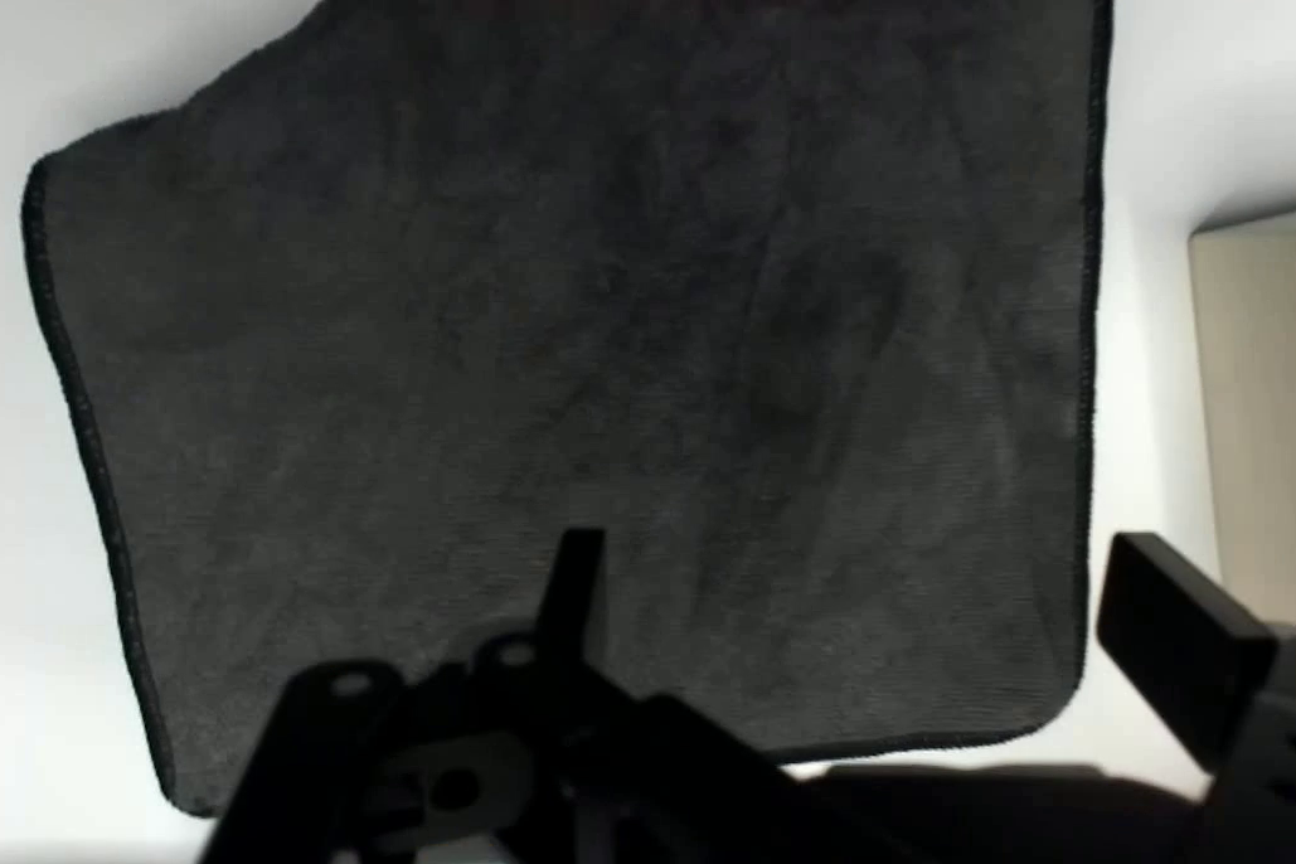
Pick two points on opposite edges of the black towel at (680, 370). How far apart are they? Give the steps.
True size: about 31.9 cm
Edge pixels: (75, 427), (1092, 332)
Apparent size = sqrt((1092 - 75)^2 + (427 - 332)^2) = 1021 px
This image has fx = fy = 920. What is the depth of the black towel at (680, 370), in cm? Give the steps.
Depth = focal length * true size / apparent size = 920 * 31.9 / 1021 = 28.7 cm
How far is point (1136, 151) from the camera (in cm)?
29.2
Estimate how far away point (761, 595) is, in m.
0.31
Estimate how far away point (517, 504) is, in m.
0.30
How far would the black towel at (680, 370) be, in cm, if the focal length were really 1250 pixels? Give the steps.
Depth = focal length * true size / apparent size = 1250 * 31.9 / 1021 = 39.1 cm
